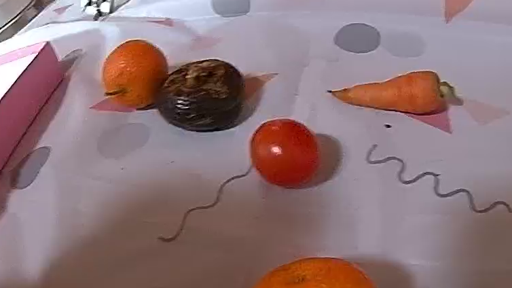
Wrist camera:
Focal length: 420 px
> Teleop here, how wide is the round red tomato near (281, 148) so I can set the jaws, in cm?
2.8 cm
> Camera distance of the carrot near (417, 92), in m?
0.196 m
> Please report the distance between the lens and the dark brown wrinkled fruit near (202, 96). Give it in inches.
7.6 in
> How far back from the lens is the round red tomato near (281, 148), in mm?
165 mm
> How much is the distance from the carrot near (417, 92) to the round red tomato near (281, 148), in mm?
78 mm
